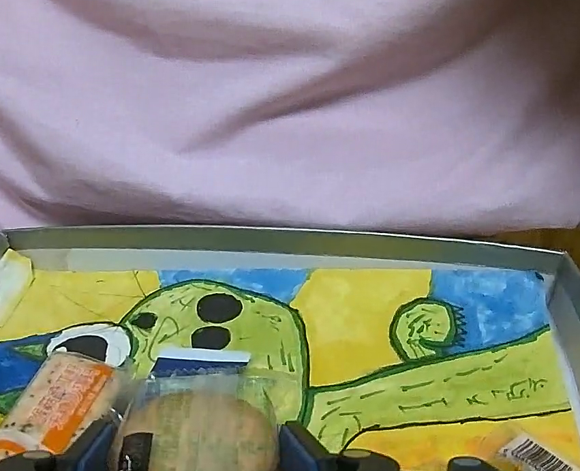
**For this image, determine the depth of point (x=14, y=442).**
14.1 cm

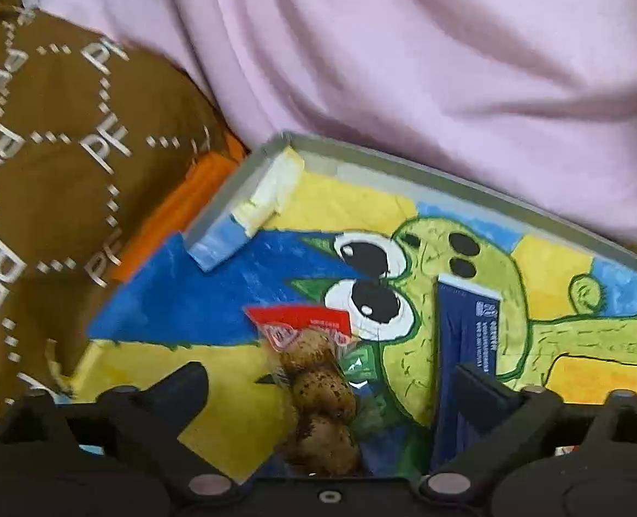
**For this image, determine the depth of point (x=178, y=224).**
25.1 cm

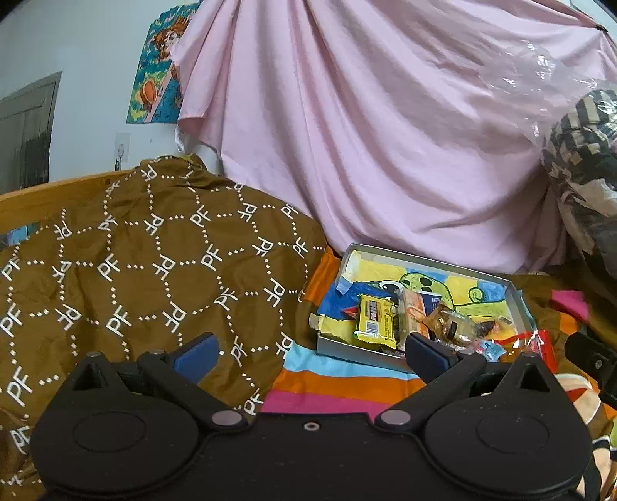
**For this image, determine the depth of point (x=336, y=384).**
34.0 cm

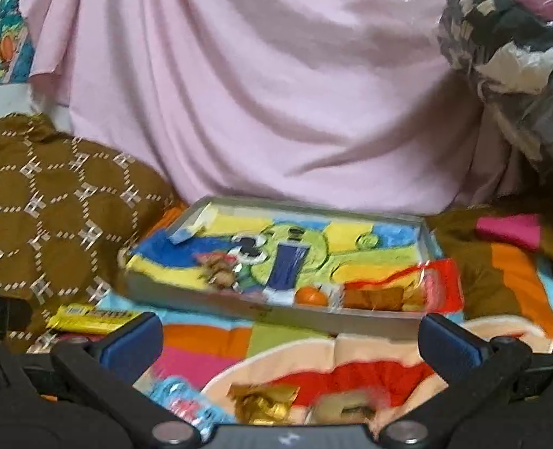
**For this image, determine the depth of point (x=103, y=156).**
54.7 cm

